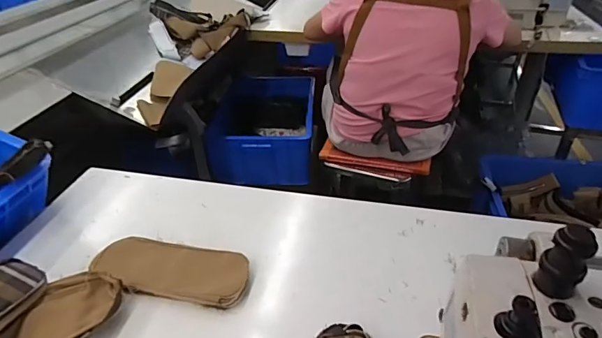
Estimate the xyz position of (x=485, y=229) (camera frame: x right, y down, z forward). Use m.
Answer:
(0.245, 0.080, 0.537)

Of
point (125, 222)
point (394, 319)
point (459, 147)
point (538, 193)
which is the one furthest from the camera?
point (459, 147)

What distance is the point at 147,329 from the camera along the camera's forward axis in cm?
44.6

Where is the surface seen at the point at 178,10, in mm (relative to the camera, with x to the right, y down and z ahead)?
(-414, -534, 1369)

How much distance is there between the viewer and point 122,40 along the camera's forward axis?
121.5 centimetres

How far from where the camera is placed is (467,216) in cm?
56.6

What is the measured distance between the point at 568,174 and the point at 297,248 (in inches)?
48.97

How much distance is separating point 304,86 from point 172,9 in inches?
20.95

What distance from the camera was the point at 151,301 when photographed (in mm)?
465

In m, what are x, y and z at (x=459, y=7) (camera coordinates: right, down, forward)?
(0.372, -0.380, 0.954)

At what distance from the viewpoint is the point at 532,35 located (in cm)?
122.5

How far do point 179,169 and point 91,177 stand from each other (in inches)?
25.84

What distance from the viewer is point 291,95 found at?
5.092 feet

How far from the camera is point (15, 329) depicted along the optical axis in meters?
0.414

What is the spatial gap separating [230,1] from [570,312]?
167.8cm

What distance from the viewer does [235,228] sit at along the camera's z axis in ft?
1.854

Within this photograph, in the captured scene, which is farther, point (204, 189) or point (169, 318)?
point (204, 189)

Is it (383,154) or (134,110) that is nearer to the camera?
(134,110)

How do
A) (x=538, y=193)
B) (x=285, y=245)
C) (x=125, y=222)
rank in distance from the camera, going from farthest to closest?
(x=538, y=193) → (x=125, y=222) → (x=285, y=245)

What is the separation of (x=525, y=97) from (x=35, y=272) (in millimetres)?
1615

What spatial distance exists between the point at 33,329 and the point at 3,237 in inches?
8.30

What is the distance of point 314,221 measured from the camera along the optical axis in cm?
56.8
